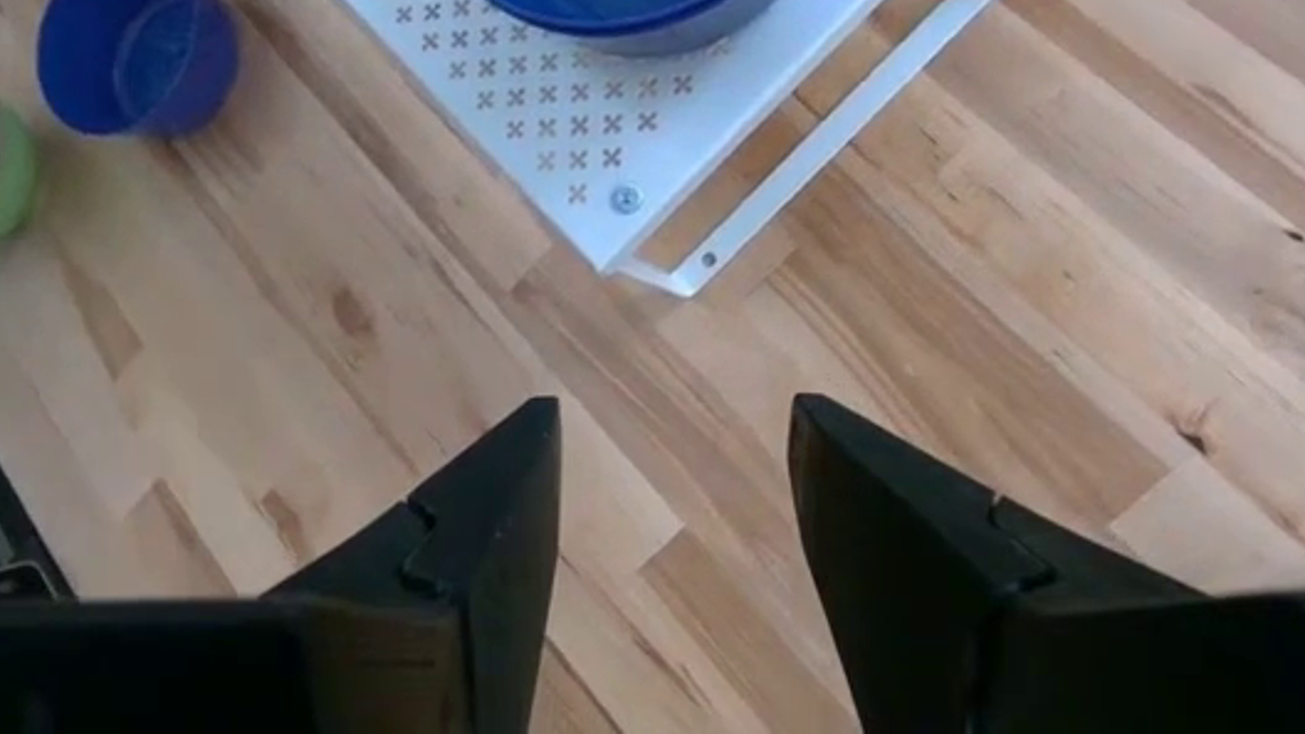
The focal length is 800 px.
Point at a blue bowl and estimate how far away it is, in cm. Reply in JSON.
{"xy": [139, 30], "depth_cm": 50.5}
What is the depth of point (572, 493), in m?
0.391
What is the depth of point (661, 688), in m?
0.368
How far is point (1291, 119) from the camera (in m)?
0.315
